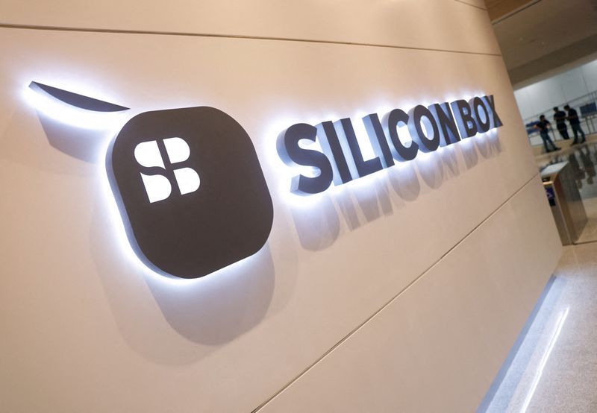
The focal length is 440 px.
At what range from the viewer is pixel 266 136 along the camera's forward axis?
1.85 meters

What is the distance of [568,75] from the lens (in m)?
17.1

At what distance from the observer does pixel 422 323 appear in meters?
2.36

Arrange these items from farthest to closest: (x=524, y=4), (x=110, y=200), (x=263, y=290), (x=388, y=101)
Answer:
1. (x=524, y=4)
2. (x=388, y=101)
3. (x=263, y=290)
4. (x=110, y=200)

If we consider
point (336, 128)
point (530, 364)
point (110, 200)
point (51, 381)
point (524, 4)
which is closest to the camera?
point (51, 381)

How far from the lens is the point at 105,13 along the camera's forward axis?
4.73 feet

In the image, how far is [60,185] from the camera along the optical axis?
123 cm

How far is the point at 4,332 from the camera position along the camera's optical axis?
106 cm

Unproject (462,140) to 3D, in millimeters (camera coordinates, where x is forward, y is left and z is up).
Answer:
(3334, -1229, 496)

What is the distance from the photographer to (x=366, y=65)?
2562 millimetres

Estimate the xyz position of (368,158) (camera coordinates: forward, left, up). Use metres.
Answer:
(2.35, -0.37, 0.25)

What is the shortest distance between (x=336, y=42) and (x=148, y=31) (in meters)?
1.16

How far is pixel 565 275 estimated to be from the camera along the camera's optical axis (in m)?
4.67

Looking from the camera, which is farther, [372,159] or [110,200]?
[372,159]

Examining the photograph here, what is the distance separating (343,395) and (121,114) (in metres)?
1.36

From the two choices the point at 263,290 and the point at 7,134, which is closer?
the point at 7,134

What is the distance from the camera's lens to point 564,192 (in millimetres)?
5793

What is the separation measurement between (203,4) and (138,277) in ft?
3.59

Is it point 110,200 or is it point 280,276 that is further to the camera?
point 280,276

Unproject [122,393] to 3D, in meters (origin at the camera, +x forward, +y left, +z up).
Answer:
(1.22, 0.48, -0.51)

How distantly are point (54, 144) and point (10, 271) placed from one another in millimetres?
365

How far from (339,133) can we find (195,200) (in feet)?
3.22

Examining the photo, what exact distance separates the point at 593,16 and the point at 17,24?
12580 mm
